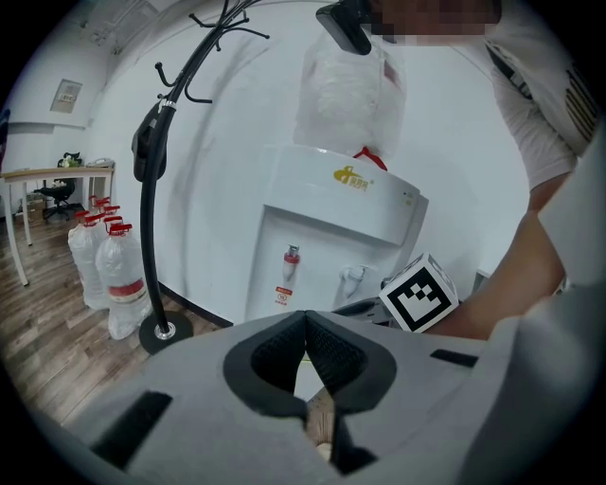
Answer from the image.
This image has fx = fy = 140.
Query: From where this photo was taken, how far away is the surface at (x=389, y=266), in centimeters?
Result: 25.1cm.
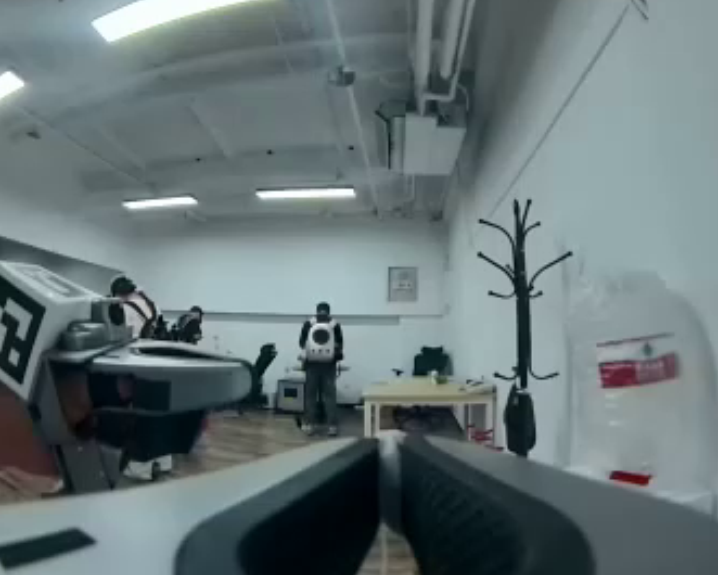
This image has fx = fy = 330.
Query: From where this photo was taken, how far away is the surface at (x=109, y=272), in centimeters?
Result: 517.9cm.
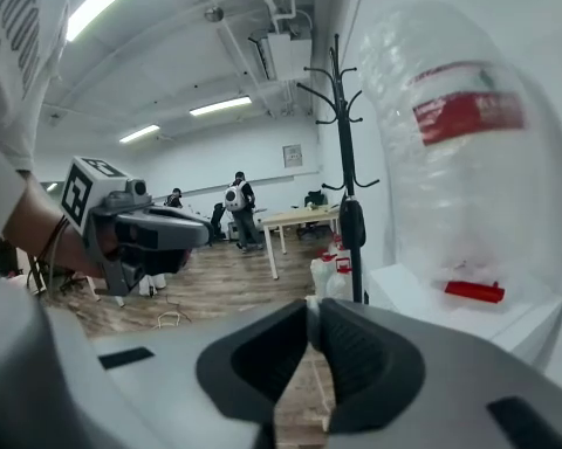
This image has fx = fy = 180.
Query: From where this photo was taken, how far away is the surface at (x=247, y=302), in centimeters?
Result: 189.1cm.
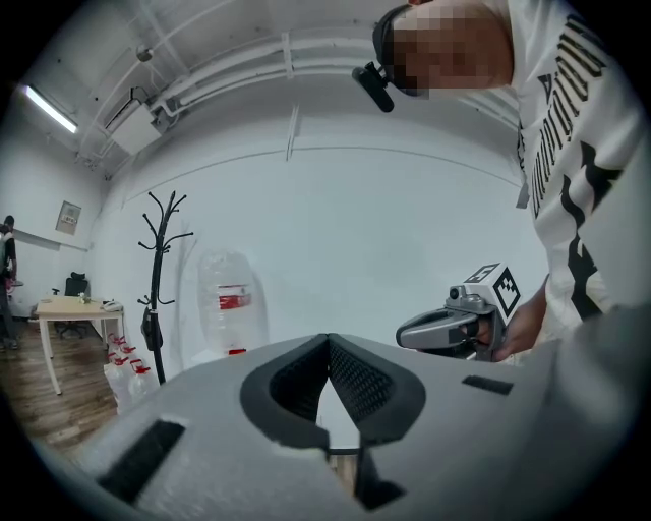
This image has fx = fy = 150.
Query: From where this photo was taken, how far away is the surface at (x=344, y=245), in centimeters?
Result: 85.6cm.
